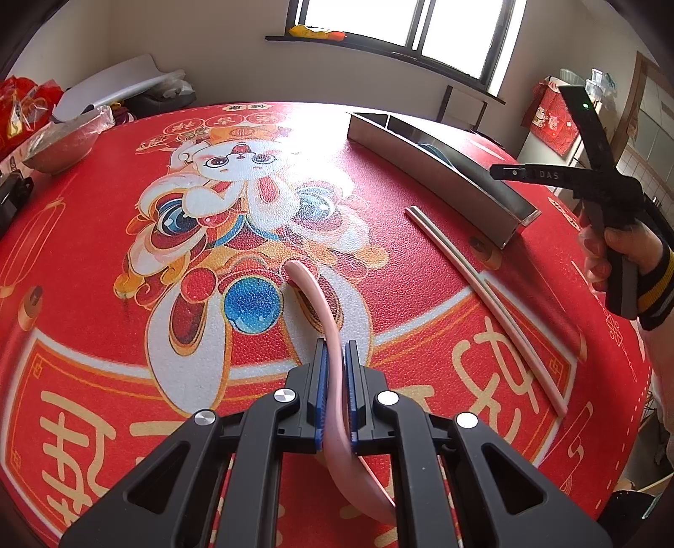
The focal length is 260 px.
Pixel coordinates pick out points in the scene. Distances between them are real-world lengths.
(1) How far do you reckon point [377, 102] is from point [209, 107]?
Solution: 41.6 inches
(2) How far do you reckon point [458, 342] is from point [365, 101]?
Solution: 54.3 inches
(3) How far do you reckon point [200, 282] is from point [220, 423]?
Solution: 4.1 inches
